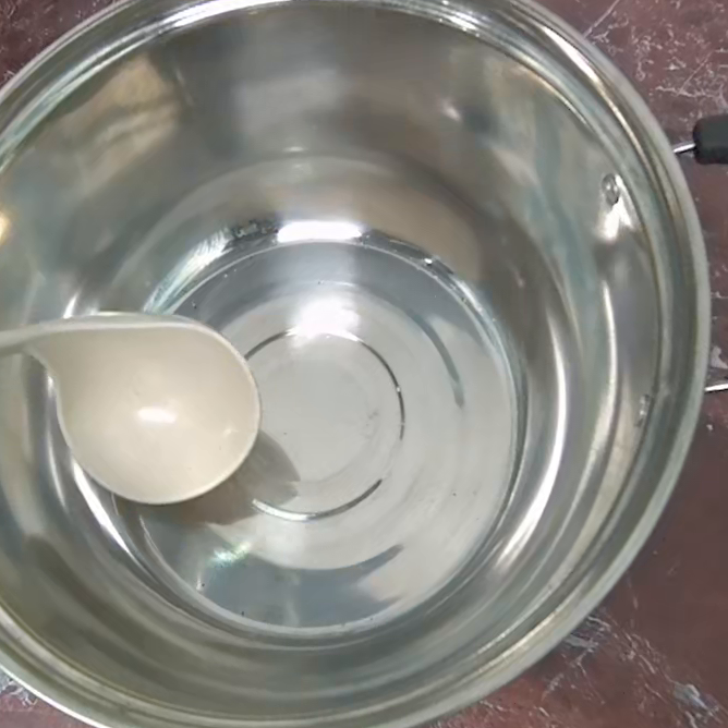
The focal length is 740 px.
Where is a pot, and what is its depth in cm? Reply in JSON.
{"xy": [326, 154], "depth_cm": 32.2}
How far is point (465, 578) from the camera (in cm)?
29.1
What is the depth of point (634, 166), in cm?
22.9
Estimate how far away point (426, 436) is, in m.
0.33
